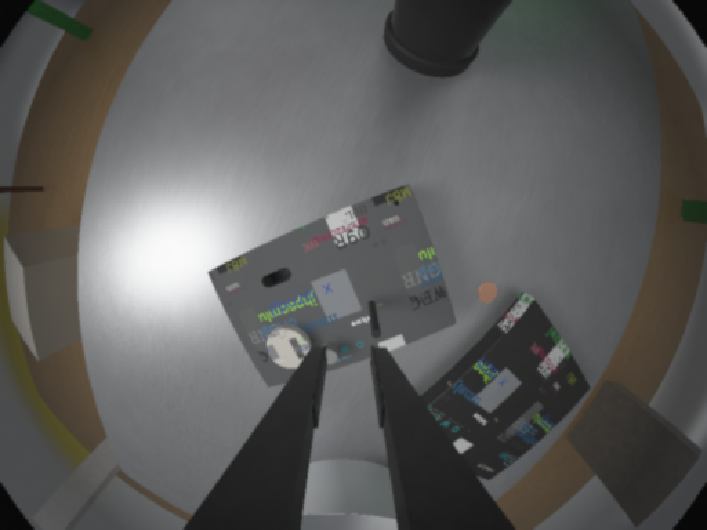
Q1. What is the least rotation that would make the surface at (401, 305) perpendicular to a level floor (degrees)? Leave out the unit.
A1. 90

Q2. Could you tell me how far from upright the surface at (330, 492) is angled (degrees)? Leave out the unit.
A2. 3

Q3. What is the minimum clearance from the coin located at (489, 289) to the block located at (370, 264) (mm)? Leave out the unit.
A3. 35

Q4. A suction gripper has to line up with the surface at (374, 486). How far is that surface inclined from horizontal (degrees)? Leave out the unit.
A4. 85

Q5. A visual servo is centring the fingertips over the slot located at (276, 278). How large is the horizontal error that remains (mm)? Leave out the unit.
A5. 58

